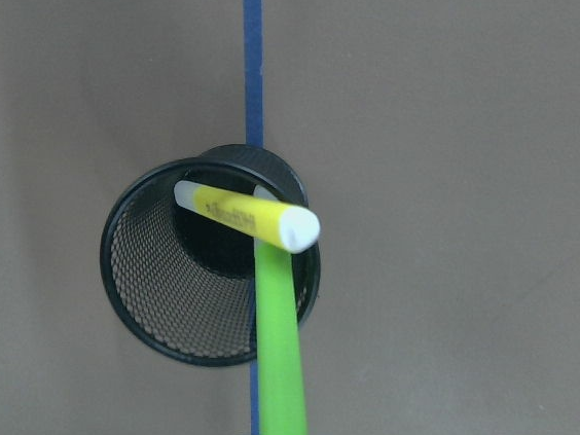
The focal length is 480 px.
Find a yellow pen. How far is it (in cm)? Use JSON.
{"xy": [286, 225], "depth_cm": 15.2}
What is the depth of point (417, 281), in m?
0.283
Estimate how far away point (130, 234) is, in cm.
22.4
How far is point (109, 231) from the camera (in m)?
0.201
